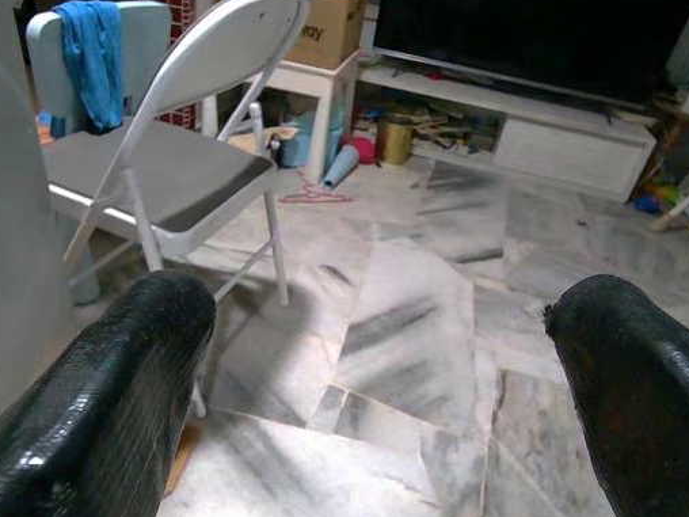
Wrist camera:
Quick check: how far is point (x=212, y=59) from point (x=54, y=23)? (Unit: mm) Answer: 369 mm.
I'm wondering how far point (x=270, y=451) is from point (x=121, y=21). (Unit: mm) Answer: 893 mm.
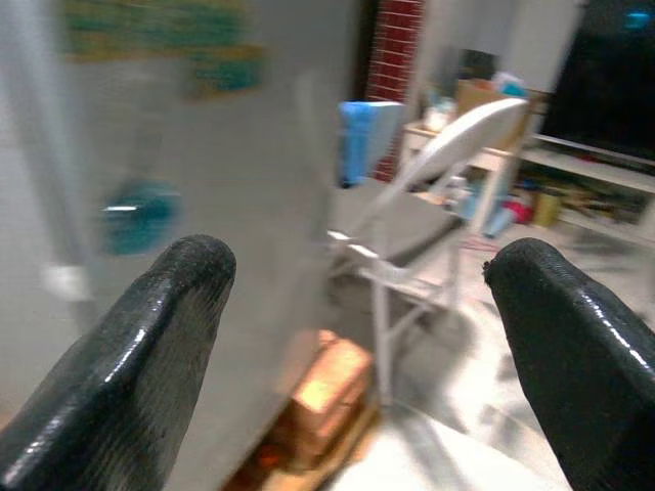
Quick check: how far is point (x=182, y=359) from point (x=212, y=84)? (Unit: mm) Answer: 373 mm.
I'm wondering how far point (x=442, y=446) is from point (x=625, y=431). (Unit: mm) Answer: 1079 mm.
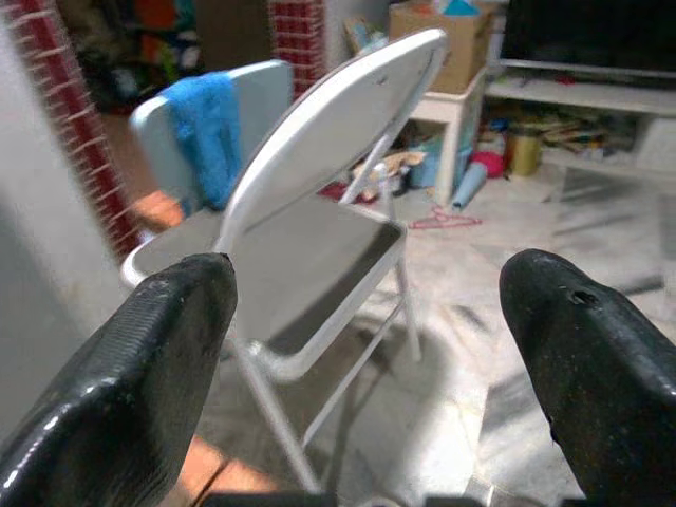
Quick check: how far is point (x=348, y=445) from point (x=154, y=248)? (Unit: mm) Answer: 547 mm.
I'm wondering how far point (x=543, y=351) is from point (x=503, y=477). (Unit: mm) Answer: 902 mm.
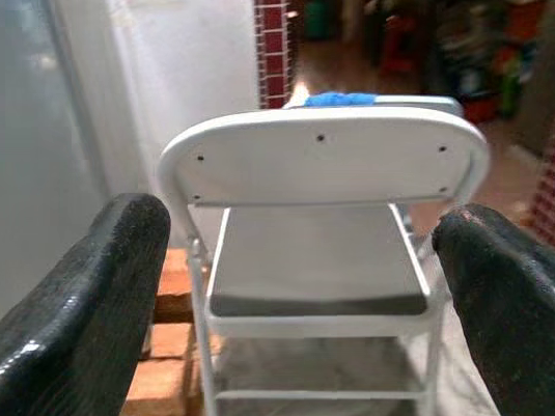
Quick check: how far is point (x=234, y=170) from point (x=455, y=173)? (Unit: mm) Answer: 275 mm.
I'm wondering how far point (x=251, y=190) is from point (x=250, y=239). (Unit: mm) Answer: 242 mm.
